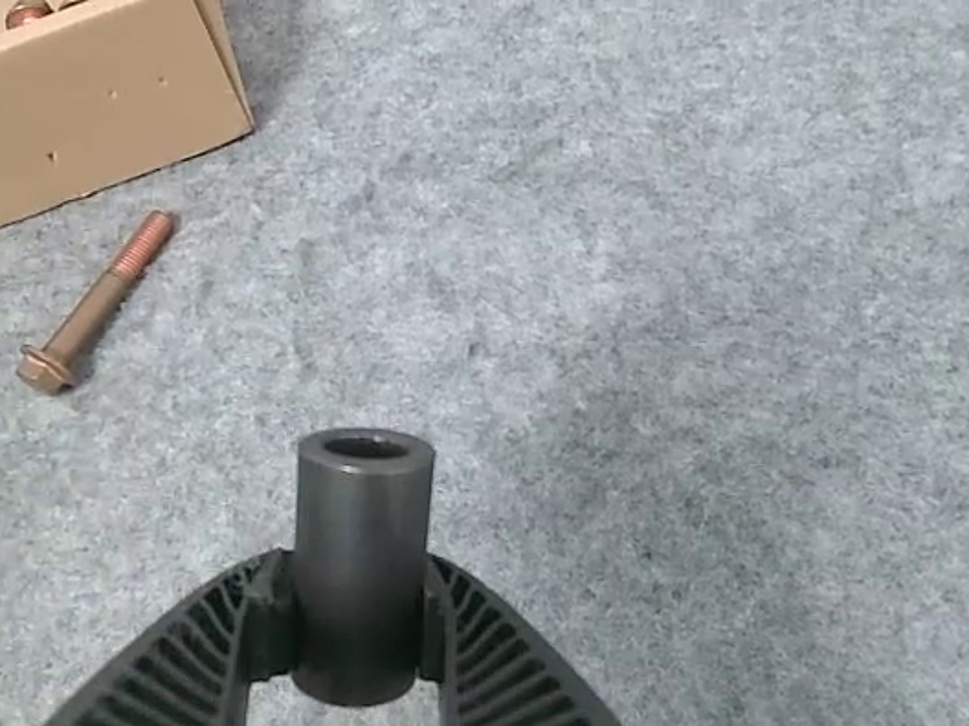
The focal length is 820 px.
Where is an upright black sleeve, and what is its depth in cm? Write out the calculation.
Pixel: (360, 552)
Endpoints: (352, 707), (367, 430)
Apparent size = sqrt((367 - 352)^2 + (707 - 430)^2) = 277 px
Real size ≈ 4.2 cm
Distance from the camera = focal length * real size / apparent size = 820 * 4.2 / 277 = 12.4 cm
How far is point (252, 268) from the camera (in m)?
0.287
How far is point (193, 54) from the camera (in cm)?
26.5
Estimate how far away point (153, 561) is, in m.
0.255
